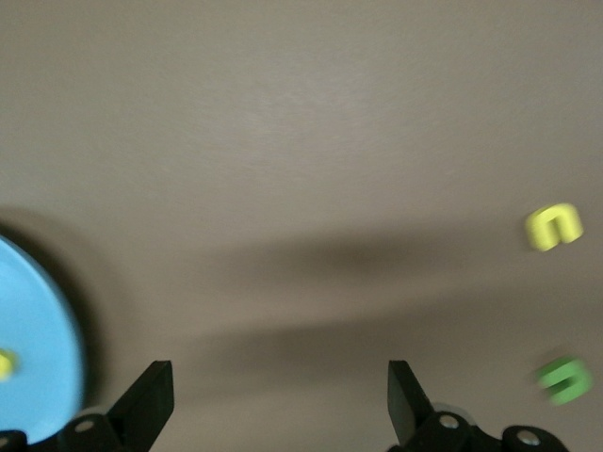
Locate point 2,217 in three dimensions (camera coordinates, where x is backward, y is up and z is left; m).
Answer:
(-0.244, 0.009, 0.203)

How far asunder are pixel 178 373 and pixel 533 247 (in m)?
0.247

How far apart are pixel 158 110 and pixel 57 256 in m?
0.121

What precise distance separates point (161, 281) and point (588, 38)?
0.298 metres

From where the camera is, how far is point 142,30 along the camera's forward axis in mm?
223

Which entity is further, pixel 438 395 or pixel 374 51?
pixel 438 395

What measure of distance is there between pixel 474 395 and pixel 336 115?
0.666 feet

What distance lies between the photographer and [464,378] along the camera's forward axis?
23.8 centimetres

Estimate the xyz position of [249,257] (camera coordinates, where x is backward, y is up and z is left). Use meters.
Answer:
(-0.237, -0.018, 0.036)

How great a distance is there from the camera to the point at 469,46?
0.213 metres

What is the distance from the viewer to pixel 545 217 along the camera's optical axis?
0.712ft

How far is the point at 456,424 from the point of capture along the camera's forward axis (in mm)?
101

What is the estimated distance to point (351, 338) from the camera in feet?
0.787

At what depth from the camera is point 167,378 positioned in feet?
0.473

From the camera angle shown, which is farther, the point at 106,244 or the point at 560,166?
the point at 106,244

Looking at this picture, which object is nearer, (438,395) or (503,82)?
(503,82)

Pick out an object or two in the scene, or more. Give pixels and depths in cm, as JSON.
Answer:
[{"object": "blue plate", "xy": [38, 338], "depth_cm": 24.5}]

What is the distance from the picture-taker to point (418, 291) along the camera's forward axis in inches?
9.18
